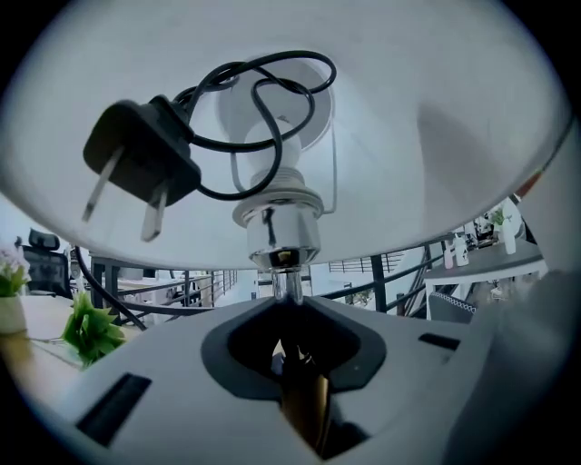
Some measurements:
[request] What's the range from the camera to pixel (383, 292)?
[reply] 74.5 centimetres
